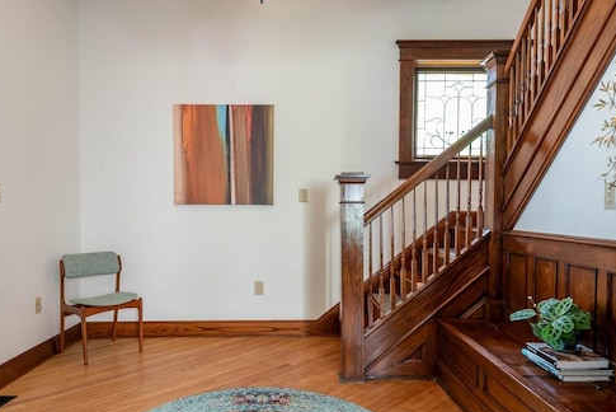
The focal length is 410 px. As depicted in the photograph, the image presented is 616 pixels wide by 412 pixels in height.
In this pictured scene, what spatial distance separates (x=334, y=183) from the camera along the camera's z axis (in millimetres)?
3897

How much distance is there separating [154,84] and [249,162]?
1.13 meters

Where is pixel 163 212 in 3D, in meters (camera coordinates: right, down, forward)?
(-1.35, 0.07, 3.78)

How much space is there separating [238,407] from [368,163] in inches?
94.9

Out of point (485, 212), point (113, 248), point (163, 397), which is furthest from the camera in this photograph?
point (113, 248)

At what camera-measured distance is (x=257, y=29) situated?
383 centimetres

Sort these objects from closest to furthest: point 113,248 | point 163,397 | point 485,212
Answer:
point 163,397 → point 485,212 → point 113,248

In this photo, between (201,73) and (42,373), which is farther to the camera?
(201,73)

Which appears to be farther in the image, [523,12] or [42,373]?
[523,12]

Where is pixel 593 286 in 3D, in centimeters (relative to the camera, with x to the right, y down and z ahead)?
(137, 39, 204)

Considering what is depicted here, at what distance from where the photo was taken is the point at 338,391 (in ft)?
8.67

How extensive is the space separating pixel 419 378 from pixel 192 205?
239 cm

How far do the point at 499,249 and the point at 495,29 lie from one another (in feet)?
7.46

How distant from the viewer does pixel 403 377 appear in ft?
9.34

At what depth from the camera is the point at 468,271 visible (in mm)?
2905

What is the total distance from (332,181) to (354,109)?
27.2 inches

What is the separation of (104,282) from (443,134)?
3.46 metres

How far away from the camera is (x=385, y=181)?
3.93 meters

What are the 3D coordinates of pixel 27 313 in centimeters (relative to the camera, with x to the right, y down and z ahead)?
(-207, 79, 293)

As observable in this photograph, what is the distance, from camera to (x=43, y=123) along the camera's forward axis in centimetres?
320

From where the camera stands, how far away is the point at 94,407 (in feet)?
7.77

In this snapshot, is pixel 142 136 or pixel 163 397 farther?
pixel 142 136

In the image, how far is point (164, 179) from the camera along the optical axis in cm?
378
